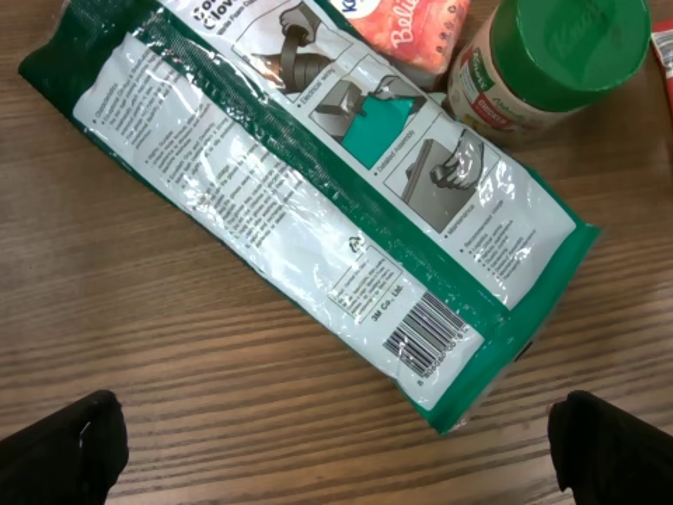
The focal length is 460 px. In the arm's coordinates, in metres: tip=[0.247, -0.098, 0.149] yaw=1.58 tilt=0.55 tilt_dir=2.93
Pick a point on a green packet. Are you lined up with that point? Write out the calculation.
Green packet: at (414, 237)
Where the gripper would land: (303, 335)
Offset right in the image ≈ 0.051 m
Offset up in the image ≈ 0.052 m
Image right, in the arm's axes = (cos(yaw), sin(yaw)) = (cos(1.58), sin(1.58)) = (-0.009, 1.000)
Image up, in the arm's axes = (-sin(yaw), cos(yaw)) = (-1.000, -0.009)
Move = offset right · image right + offset up · image up = 0.051 · (-0.009, 1.000) + 0.052 · (-1.000, -0.009) = (-0.052, 0.051) m
Target = tip + move = (0.247, -0.098) + (-0.052, 0.051) = (0.195, -0.047) m
Distance to move = √((-0.052)² + 0.051²) = 0.073 m
Lined up (within 0.02 m)? 0.073 ≥ 0.02, so no
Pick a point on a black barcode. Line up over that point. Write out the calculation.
Black barcode: at (422, 338)
Where the gripper would land: (303, 335)
Offset right in the image ≈ 0.059 m
Offset up in the image ≈ 0.001 m
Image right, in the arm's axes = (cos(yaw), sin(yaw)) = (cos(1.58), sin(1.58)) = (-0.009, 1.000)
Image up, in the arm's axes = (-sin(yaw), cos(yaw)) = (-1.000, -0.009)
Move = offset right · image right + offset up · image up = 0.059 · (-0.009, 1.000) + 0.001 · (-1.000, -0.009) = (-0.002, 0.059) m
Target = tip + move = (0.247, -0.098) + (-0.002, 0.059) = (0.245, -0.039) m
Distance to move = √((-0.002)² + 0.059²) = 0.059 m
Lined up before moving (within 0.02 m)? 0.059 ≥ 0.02, so no
